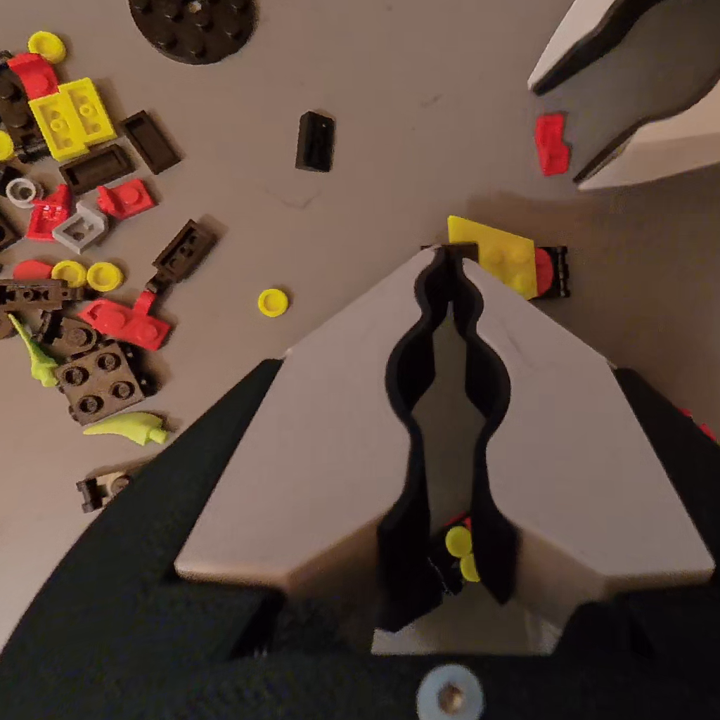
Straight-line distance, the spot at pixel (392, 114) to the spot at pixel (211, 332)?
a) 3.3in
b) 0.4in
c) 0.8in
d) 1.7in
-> a
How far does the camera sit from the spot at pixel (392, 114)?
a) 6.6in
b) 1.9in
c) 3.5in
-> a
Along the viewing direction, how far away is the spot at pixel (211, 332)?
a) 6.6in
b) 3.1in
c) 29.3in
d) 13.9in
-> a
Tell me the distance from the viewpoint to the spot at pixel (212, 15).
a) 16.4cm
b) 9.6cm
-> a
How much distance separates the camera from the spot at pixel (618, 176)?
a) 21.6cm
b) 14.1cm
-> b
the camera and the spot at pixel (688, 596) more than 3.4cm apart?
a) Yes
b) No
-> a
